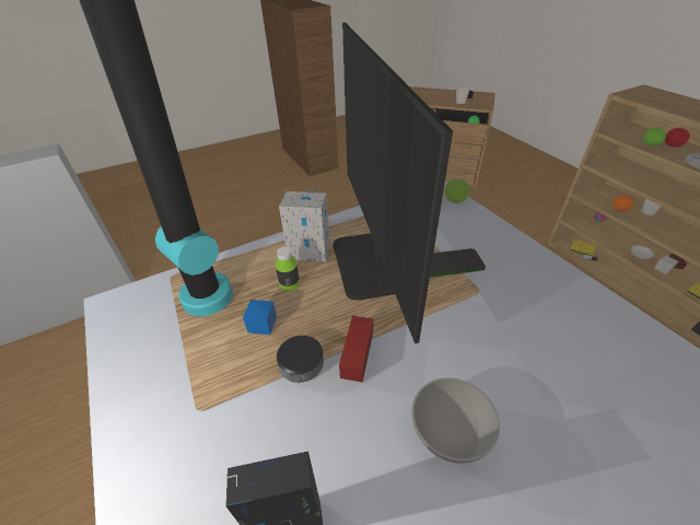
Give the range difference of the block at (x=357, y=349) relative to pixel (x=307, y=467). Reply in plain English.
=> Measured from the camera, the block at (x=357, y=349) sits behind pixel (x=307, y=467) by 27.2 centimetres.
Give the depth of the monitor at (x=391, y=183) relative to the camera. Reply in plain English.
=> The picture puts the monitor at (x=391, y=183) at a depth of 64.3 centimetres.
How far apart, point to point, are the monitor at (x=391, y=183) and the block at (x=357, y=349)? Reply in plain English.
=> Straight-line distance, the monitor at (x=391, y=183) to the block at (x=357, y=349): 30.0 centimetres.
Estimate the distance from the camera to the box at (x=305, y=224). Reply in plain English.
=> The camera is separated from the box at (x=305, y=224) by 86.6 centimetres.
what's the real distance pixel (x=481, y=185) to pixel (x=246, y=279)
Reply in plain English.
=> distance from pixel (x=481, y=185) to pixel (x=246, y=279) is roughly 214.4 centimetres
Q: distance between the box at (x=305, y=224) and pixel (x=307, y=467)? Reply in plain English.
=> Measured in 3D, the distance from the box at (x=305, y=224) to pixel (x=307, y=467) is 54.8 centimetres.
